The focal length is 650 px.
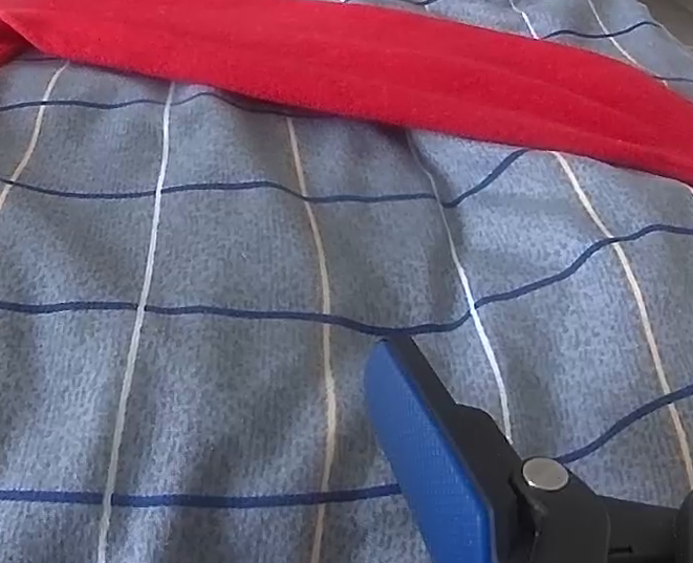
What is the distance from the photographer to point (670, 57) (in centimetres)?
28.3

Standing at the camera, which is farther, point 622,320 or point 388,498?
point 622,320

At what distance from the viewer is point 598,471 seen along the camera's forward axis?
0.468 ft

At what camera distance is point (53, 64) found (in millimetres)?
238

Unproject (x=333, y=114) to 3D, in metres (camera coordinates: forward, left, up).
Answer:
(0.238, 0.004, 0.062)

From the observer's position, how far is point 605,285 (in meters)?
0.172

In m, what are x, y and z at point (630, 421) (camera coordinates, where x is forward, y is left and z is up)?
(0.146, -0.071, -0.036)

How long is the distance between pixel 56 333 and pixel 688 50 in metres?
0.329

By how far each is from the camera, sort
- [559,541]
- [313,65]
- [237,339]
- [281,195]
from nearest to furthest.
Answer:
[559,541] < [237,339] < [281,195] < [313,65]

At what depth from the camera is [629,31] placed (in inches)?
11.67

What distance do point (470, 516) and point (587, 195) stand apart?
0.468 feet

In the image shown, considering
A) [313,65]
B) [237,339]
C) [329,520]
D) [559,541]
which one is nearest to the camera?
[559,541]

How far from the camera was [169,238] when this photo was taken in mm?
180

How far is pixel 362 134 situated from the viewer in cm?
23.2

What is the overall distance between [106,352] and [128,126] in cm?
10.0

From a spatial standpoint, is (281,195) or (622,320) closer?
(622,320)

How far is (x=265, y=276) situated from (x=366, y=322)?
0.030m

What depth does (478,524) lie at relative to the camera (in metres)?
0.078

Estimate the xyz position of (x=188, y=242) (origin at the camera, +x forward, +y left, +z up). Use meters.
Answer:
(0.179, 0.045, 0.011)

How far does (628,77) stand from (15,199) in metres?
0.251

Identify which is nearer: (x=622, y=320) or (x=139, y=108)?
(x=622, y=320)

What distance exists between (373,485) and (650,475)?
66 mm

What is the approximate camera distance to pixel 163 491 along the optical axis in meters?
0.132
